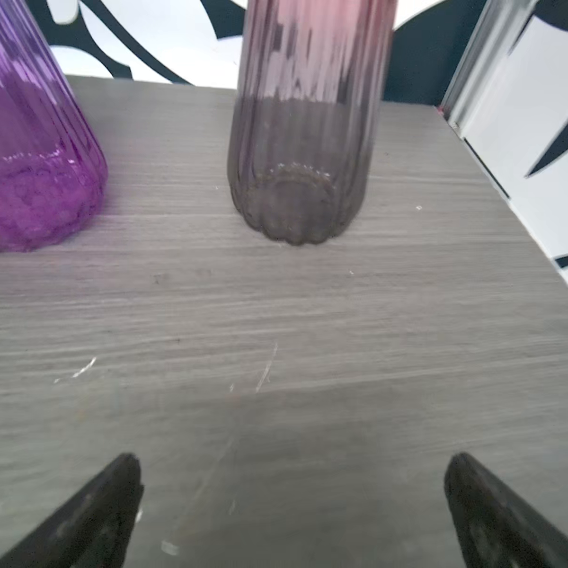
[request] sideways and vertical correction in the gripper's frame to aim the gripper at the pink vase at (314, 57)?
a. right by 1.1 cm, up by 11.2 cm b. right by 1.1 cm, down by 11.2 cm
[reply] a
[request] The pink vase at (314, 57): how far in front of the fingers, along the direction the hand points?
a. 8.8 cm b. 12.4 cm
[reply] b
